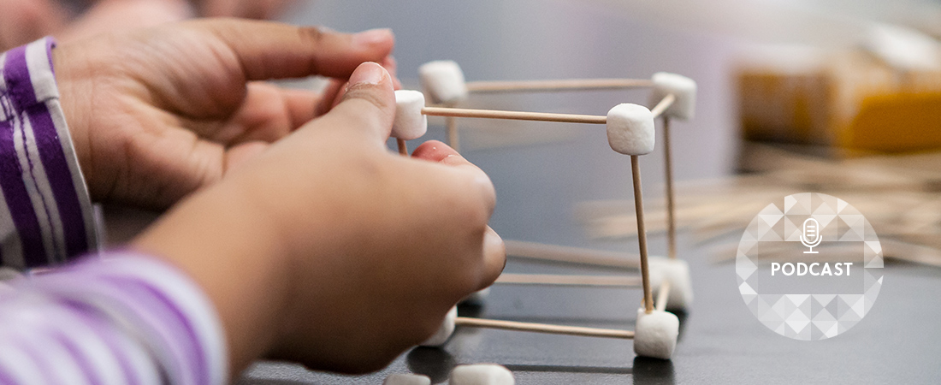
What's the z-distance of the wooden toothpick at (557, 85) from the camera in millimeters? Roughly is fine. 259 millimeters
